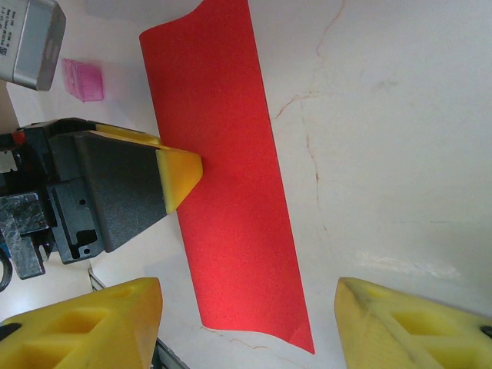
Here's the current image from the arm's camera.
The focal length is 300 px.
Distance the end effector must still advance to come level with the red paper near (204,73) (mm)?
121 mm

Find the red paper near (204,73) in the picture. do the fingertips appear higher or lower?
lower

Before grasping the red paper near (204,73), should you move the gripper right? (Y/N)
N

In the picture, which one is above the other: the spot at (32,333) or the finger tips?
the finger tips

